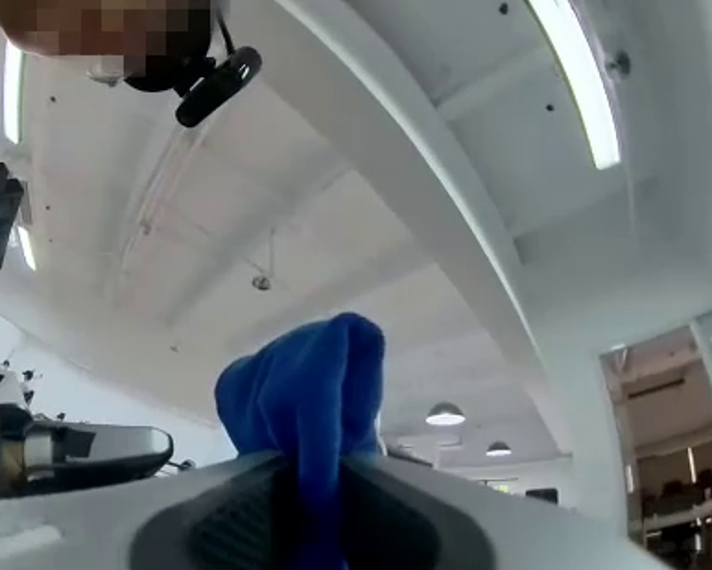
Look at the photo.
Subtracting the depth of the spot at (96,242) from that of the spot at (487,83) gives -1.3 m.
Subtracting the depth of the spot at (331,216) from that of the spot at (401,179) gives -1.9 m.
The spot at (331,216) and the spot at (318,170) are 0.5 m apart.
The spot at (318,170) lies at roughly 2.5 m from the camera.
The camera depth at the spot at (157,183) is 2.5 m.
